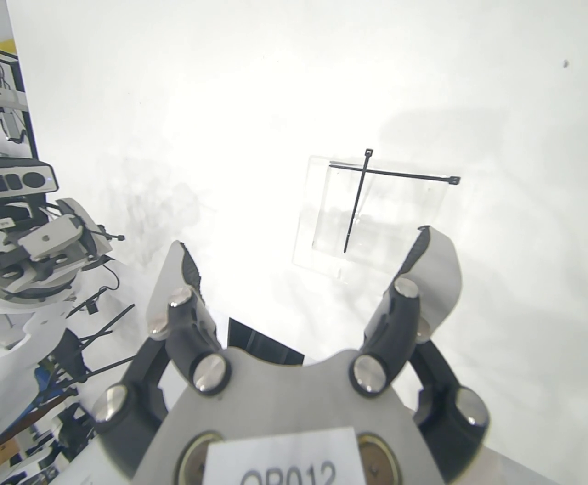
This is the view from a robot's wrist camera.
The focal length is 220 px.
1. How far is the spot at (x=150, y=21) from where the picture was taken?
0.245 meters
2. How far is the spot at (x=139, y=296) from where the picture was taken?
1.805 meters
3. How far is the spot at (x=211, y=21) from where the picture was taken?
0.212 meters
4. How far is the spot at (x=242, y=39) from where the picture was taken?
0.202 meters
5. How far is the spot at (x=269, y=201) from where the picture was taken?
0.225 meters
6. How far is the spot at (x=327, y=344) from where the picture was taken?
0.231 meters
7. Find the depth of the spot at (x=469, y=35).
0.136 meters
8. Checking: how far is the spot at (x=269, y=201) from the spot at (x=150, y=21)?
0.266 meters
